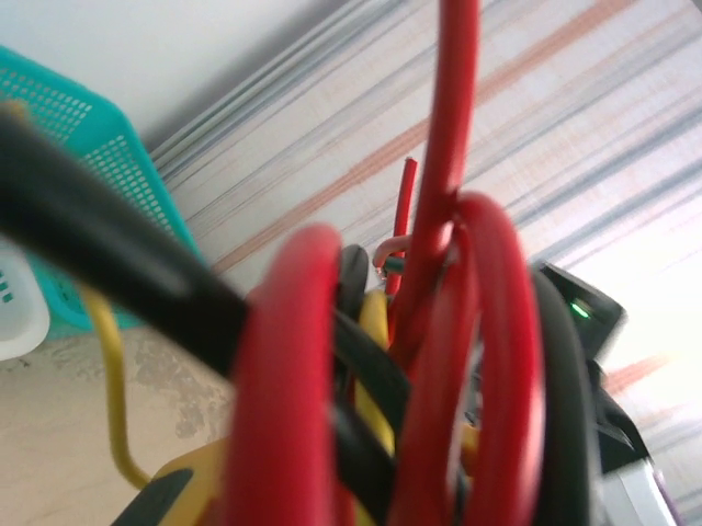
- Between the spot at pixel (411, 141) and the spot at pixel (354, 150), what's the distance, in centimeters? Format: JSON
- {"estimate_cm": 10.5}
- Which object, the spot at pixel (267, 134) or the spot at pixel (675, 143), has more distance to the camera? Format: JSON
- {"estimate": "spot at pixel (267, 134)"}
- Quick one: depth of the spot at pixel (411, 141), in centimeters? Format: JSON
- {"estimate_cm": 76.7}
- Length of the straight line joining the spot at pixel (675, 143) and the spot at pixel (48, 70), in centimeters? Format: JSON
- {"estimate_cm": 90.7}
